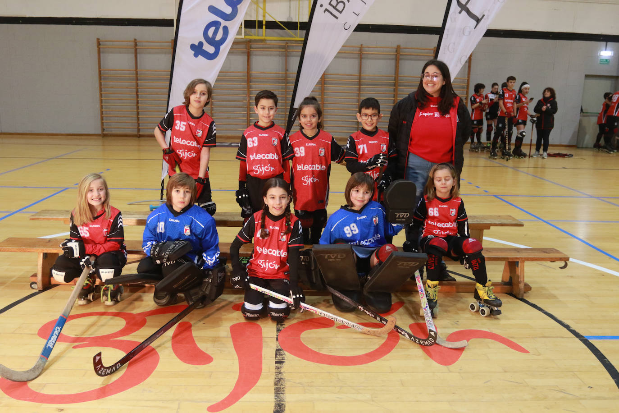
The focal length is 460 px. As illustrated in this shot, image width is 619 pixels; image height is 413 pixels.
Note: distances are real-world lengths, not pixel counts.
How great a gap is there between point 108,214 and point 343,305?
5.31 feet

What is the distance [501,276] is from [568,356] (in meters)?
1.24

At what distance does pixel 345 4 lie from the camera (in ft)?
12.8

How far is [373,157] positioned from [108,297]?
2.03m

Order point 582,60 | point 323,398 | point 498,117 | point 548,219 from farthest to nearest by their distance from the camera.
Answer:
point 582,60
point 498,117
point 548,219
point 323,398

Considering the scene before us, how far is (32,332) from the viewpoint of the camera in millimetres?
2578

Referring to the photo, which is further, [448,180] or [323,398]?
[448,180]

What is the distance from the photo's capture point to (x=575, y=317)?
2912 millimetres

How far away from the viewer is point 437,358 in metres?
2.42

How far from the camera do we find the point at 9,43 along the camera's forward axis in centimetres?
1184

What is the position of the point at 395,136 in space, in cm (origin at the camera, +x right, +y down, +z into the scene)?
(63, -51, 335)

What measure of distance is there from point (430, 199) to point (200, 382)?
1.86 m

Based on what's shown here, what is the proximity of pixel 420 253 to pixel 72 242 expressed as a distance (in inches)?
84.6

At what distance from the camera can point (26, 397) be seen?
2.01m

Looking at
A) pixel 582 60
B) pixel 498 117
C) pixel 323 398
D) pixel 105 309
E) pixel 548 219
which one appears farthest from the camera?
pixel 582 60

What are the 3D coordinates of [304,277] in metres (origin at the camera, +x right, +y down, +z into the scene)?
(-0.03, 0.47, 3.06)

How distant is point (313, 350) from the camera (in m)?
2.47

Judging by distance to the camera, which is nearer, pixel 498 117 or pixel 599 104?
pixel 498 117

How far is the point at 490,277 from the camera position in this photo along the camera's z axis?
3.62m

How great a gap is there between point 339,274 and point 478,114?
384 inches

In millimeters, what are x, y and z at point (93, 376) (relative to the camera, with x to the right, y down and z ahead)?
(-1025, 805, 2182)

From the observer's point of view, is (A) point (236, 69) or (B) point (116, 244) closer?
(B) point (116, 244)

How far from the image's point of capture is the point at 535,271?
3723 millimetres
